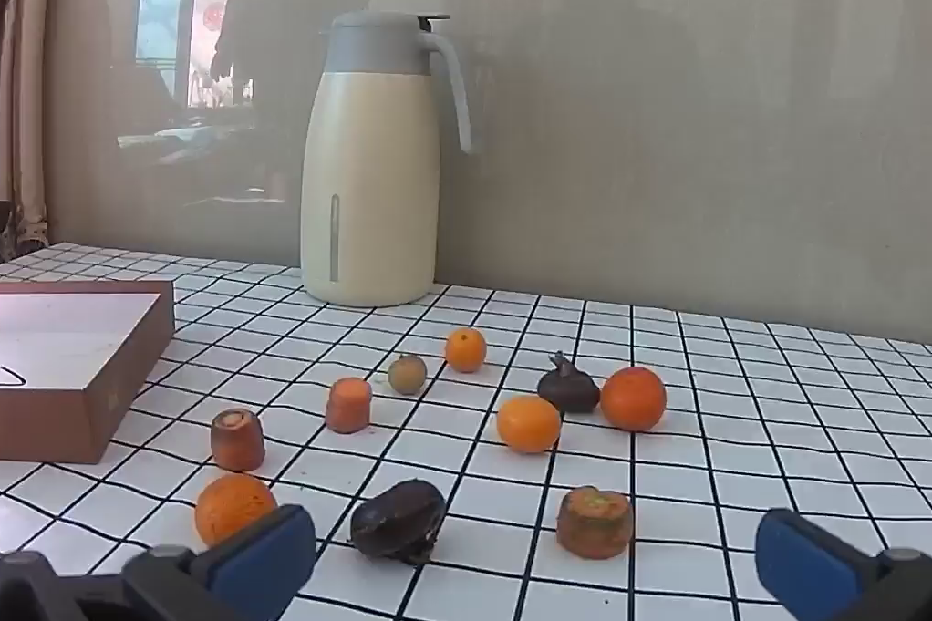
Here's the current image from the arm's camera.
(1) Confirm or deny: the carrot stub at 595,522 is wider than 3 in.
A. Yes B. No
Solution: B
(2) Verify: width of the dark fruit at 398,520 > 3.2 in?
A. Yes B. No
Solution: B
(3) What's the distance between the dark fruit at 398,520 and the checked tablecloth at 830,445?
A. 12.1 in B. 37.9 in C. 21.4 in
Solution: A
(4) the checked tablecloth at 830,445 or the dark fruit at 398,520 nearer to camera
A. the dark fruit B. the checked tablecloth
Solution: A
